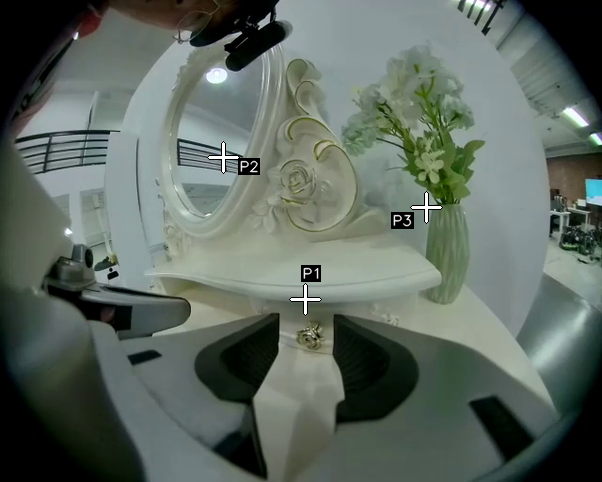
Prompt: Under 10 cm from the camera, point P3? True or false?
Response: False

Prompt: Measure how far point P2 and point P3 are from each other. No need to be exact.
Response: Around 482 cm

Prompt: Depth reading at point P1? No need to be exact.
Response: Around 9 cm

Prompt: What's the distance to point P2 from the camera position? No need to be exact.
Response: Around 347 cm

